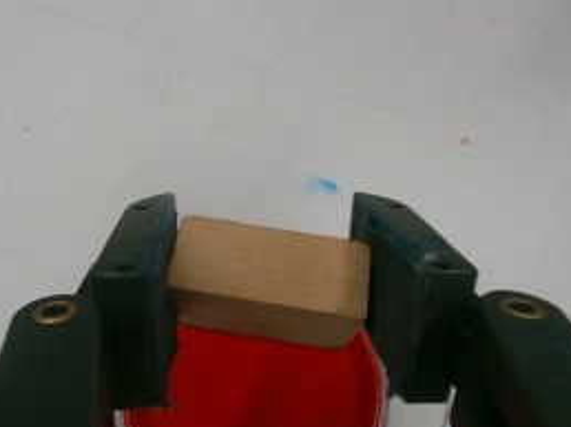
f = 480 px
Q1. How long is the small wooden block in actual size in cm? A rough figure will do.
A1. 4 cm.

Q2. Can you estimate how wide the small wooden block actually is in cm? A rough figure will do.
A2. 2 cm.

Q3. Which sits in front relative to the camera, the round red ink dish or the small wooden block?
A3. The small wooden block.

